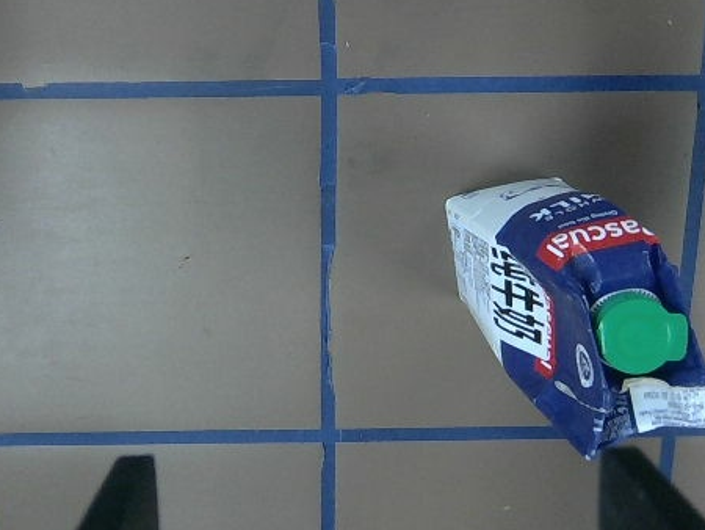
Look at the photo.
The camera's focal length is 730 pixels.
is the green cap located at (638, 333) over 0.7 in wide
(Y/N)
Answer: Y
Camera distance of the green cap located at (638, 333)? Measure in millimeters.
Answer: approximately 287 mm
